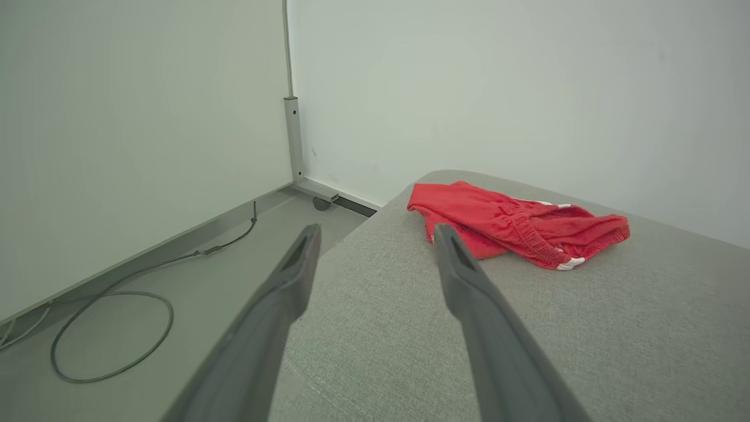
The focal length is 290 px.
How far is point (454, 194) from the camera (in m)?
0.372
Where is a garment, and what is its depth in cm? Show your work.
Position in the image: (515, 226)
Endpoints: (407, 206), (606, 248)
Span in the image = sqrt((606 - 407)^2 + (248 - 206)^2) = 203 px
Physical span: about 22.6 cm
Depth = focal length * physical span / span in the image = 290 * 22.6 / 203 = 32.3 cm
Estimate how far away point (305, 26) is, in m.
0.818
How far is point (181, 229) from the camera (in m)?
0.715
